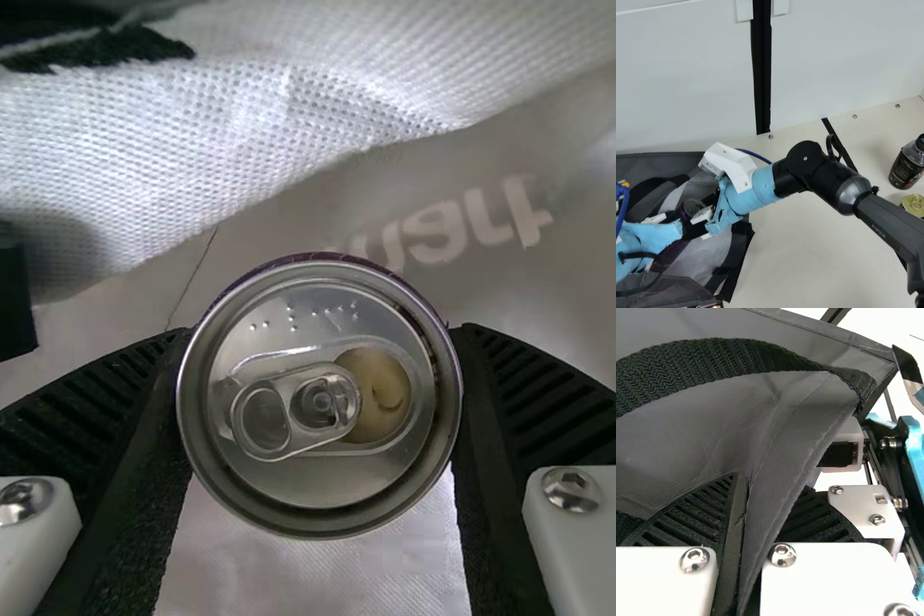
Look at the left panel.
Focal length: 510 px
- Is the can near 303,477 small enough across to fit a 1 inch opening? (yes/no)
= No.
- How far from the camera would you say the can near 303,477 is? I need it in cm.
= 9.7
